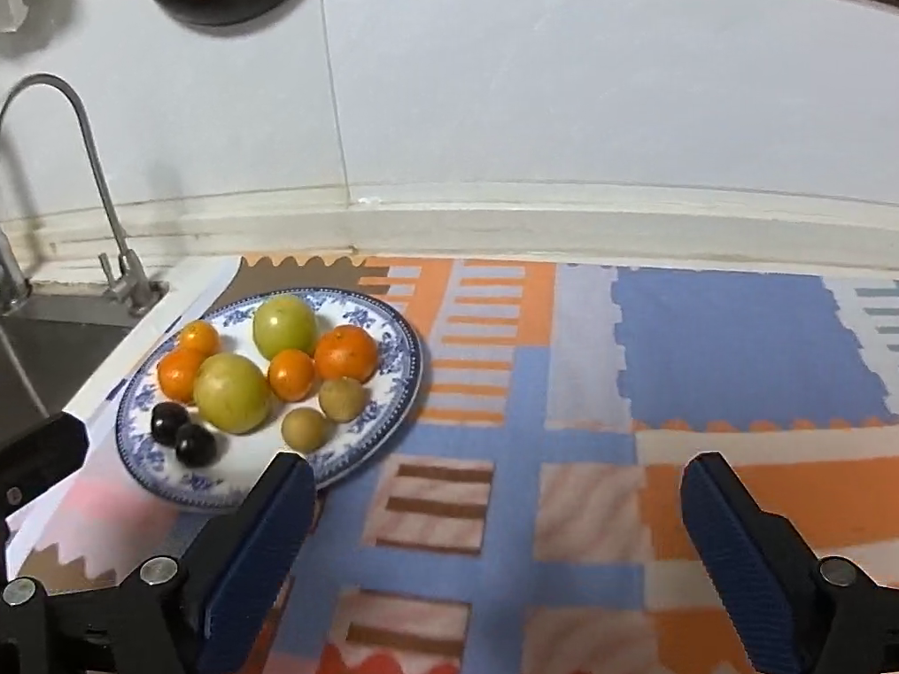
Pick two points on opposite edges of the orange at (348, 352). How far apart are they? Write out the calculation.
Real size: about 4.1 cm
Edge pixels: (314, 350), (378, 355)
Apparent size = sqrt((378 - 314)^2 + (355 - 350)^2) = 64 px
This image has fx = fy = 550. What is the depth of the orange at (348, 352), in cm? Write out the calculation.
Depth = focal length * real size / apparent size = 550 * 4.1 / 64 = 35.2 cm
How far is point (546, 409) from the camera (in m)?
0.322
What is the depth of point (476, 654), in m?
0.196
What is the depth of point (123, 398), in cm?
31.7
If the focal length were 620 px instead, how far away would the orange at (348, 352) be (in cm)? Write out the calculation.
Depth = focal length * real size / apparent size = 620 * 4.1 / 64 = 39.7 cm
